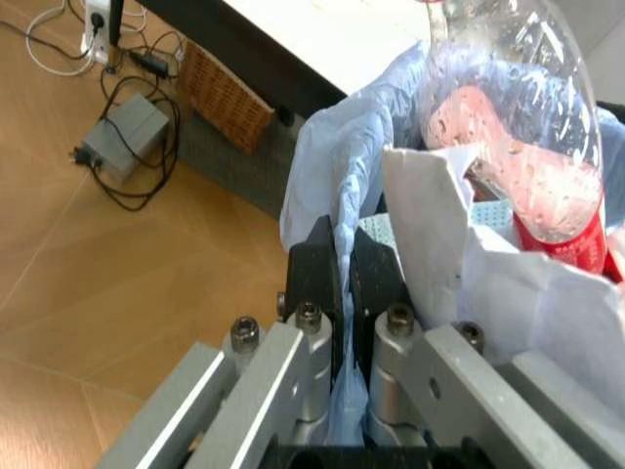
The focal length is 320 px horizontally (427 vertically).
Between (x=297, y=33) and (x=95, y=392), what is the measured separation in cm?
76.9

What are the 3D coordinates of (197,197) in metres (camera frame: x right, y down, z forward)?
(-0.378, -0.091, 1.056)

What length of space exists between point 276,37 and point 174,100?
1079 millimetres

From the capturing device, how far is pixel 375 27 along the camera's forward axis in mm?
298

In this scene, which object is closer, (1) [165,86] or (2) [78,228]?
(2) [78,228]

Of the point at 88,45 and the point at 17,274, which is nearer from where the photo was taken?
the point at 17,274

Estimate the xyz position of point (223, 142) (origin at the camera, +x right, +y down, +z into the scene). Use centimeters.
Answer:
(-29.6, -23.3, 106.7)

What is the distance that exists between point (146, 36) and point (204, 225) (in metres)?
0.675

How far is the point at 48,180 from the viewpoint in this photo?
84.3 centimetres

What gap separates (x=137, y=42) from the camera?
120.1cm

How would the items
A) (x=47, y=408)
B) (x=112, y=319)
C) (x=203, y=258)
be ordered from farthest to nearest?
(x=203, y=258) > (x=112, y=319) > (x=47, y=408)

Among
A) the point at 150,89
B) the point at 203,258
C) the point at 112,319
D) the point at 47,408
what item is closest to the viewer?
the point at 47,408

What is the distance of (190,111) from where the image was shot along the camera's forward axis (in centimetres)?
105.0

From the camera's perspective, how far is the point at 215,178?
111.4 cm

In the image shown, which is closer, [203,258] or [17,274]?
[17,274]

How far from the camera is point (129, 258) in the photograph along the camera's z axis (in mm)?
862

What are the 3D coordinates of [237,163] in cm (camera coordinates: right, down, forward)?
(-24.8, -18.0, 107.8)

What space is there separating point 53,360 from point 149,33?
99.0cm

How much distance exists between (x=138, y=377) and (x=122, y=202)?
1.283ft

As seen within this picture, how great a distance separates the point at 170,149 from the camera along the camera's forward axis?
1.078 m

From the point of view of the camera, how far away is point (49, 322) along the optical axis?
2.343 feet

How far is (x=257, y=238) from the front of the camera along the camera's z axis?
1.101 m

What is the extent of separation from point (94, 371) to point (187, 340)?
210 mm
